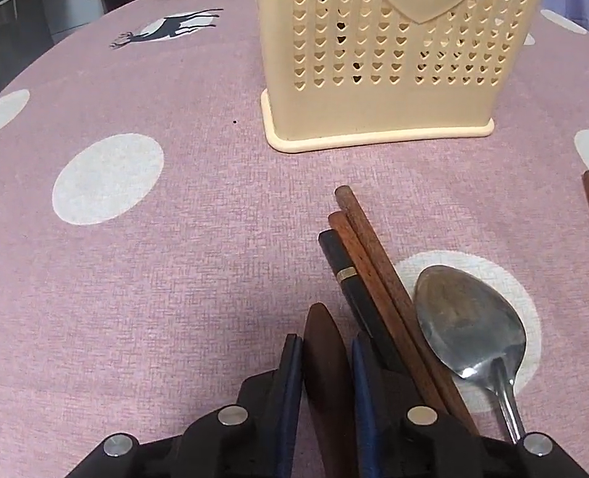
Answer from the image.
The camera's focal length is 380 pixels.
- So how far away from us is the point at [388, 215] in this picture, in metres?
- ~0.164 metres.
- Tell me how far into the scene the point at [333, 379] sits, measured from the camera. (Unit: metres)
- ~0.113 metres.
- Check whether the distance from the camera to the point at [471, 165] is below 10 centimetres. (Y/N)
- N.
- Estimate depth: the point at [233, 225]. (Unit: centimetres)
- ~16.4 centimetres.
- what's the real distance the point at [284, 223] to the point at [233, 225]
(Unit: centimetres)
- ~2.2 centimetres.
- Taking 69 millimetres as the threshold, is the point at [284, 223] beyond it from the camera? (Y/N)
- Y.
